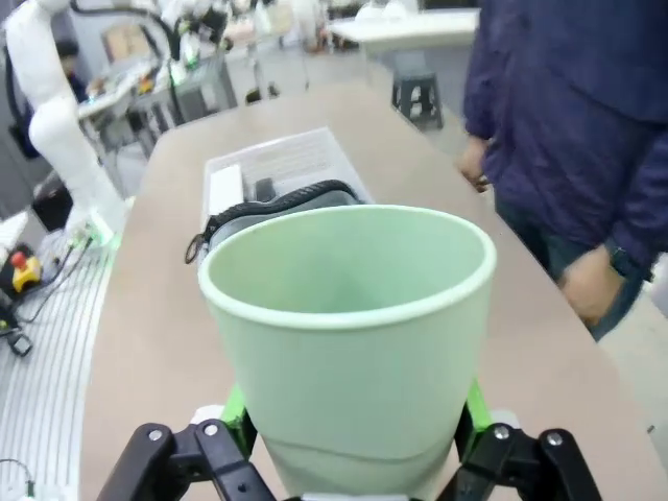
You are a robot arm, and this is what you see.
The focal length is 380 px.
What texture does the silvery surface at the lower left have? It has parallel ridges or grooves running along it.
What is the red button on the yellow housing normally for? Emergency stopping of a machine
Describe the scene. A gripper with dark fingers holds a pale green, cup-like container above a long tan table. Behind it on the table are a grey zippered case and a clear plastic tray, with a person in dark clothing standing to the right. A white robot arm and cluttered workbenches are visible in the background on the left.
Need depth of the cup @ <350, 334> from the camera. Reply in plain English. Relative to the camera, the cup @ <350, 334> sits at a depth of 67 millimeters.
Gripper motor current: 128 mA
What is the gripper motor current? 128 mA
